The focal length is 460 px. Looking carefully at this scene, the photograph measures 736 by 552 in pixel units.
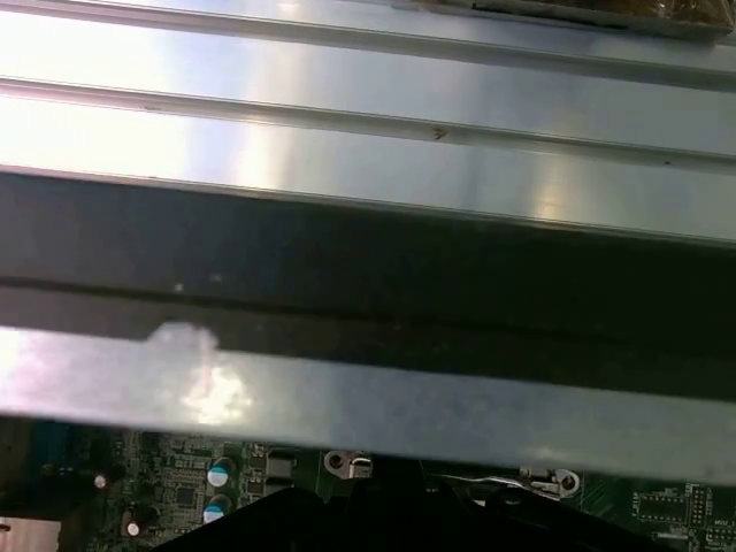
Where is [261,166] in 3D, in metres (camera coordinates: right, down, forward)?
(-0.051, -0.055, 0.216)

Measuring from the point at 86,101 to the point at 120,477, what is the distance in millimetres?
172

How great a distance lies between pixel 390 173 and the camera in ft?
0.713

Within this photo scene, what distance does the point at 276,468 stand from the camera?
183mm

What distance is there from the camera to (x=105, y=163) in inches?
8.41

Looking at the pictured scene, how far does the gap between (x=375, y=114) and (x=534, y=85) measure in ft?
0.257

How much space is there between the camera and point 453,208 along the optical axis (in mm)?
217

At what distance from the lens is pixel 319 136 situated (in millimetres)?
216

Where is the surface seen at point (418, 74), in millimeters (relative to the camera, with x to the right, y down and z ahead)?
(24, -99, 217)

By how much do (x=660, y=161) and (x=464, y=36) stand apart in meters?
0.114

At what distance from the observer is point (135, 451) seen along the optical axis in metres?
0.185

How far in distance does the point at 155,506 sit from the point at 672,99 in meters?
0.298

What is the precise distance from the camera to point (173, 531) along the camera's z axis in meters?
0.184

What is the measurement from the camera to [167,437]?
18.4 cm

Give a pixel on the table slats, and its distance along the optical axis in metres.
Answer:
(368, 115), 0.216 metres
